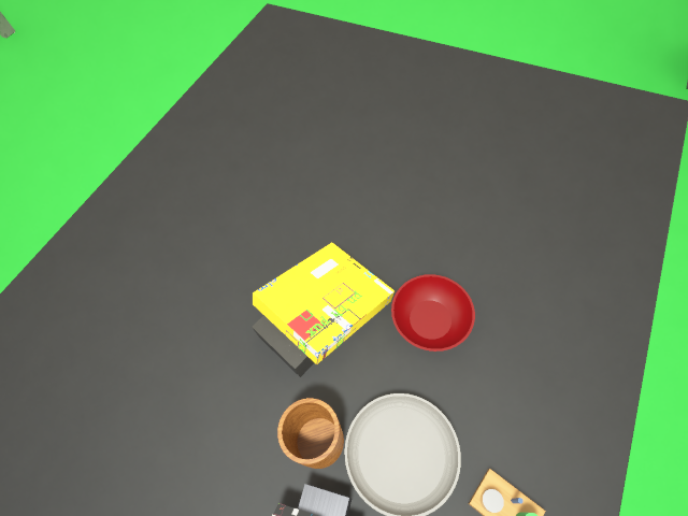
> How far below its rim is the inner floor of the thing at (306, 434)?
0.091 m
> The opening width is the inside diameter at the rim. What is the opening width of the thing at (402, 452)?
0.127 m
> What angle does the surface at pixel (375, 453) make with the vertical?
90 degrees
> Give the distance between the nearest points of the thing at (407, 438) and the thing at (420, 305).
0.058 m
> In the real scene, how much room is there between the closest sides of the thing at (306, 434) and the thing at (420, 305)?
0.130 m
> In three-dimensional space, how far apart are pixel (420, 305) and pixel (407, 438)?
0.176 m
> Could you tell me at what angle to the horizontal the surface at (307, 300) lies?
20 degrees
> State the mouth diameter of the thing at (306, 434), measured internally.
0.056 m
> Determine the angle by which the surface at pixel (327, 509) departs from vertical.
90 degrees
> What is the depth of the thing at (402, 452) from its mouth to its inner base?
0.023 m
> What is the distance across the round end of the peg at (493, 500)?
0.022 m
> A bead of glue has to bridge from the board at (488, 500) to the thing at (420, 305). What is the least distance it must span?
0.141 m
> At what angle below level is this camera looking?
60 degrees
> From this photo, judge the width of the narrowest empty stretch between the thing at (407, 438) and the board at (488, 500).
0.025 m
